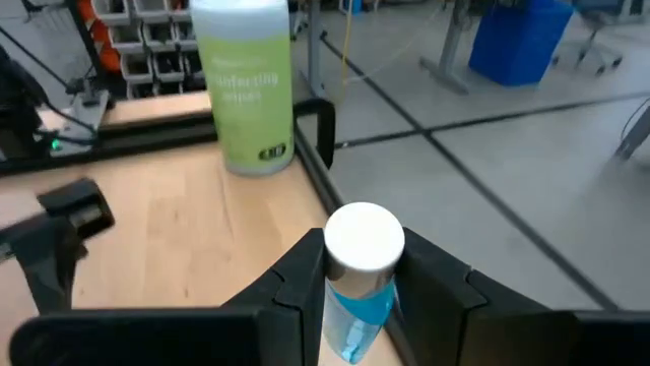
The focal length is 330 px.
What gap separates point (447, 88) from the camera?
266.2 centimetres

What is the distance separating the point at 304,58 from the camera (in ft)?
9.88

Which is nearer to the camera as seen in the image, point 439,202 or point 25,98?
point 25,98

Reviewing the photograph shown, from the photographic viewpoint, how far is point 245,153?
429 millimetres

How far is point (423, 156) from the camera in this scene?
6.418 feet

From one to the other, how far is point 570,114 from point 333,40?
226.4 cm

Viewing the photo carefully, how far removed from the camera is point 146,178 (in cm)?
44.7

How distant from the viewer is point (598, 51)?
10.211ft

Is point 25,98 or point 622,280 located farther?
point 622,280

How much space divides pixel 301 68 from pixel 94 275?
274.1 centimetres

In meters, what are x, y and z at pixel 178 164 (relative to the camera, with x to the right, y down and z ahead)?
(-0.213, -0.029, 0.472)

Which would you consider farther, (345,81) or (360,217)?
(345,81)

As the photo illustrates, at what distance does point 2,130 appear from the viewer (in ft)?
1.33

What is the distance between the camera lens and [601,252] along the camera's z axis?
144.7 centimetres

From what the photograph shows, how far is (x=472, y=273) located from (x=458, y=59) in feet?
11.75

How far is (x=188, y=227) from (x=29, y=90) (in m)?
0.27

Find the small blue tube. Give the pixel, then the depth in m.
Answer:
(358, 266), 0.087 m

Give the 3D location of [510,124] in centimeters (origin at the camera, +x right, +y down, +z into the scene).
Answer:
(127.9, -41.5, 227.1)
